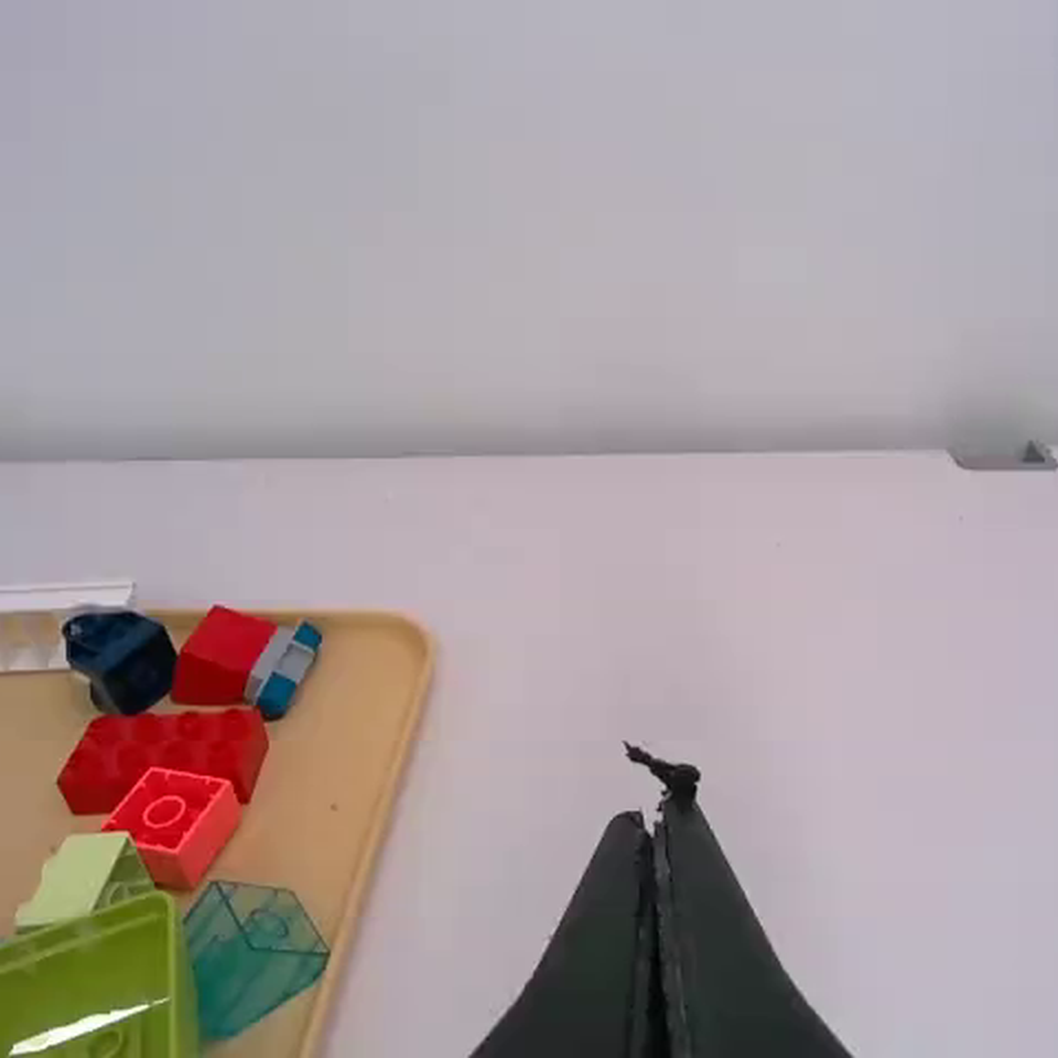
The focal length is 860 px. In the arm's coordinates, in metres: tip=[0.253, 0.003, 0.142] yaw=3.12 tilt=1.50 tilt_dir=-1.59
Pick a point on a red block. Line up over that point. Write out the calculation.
Red block: at (162, 757)
Where the gripper would land: below the picture
Gap right in the picture ~ -0.181 m
Gap up in the picture ~ 0.167 m
Picture right, in the arm's axes = (cos(yaw), sin(yaw)) = (cos(3.12), sin(3.12)) = (-1.000, 0.022)
Picture up, in the arm's axes = (-sin(yaw), cos(yaw)) = (-0.022, -1.000)
Move = gap right * picture right + gap up * picture up = -0.181 * (-1.000, 0.022) + 0.167 * (-0.022, -1.000) = (0.177, -0.171) m
Goal = tip + move = (0.253, 0.003) + (0.177, -0.171) = (0.430, -0.168) m
Distance to move = sqrt(0.177**2 + (-0.171)**2) = 0.246 m
Lined up to begin with (within 0.02 m)? 0.246 >= 0.02, so no
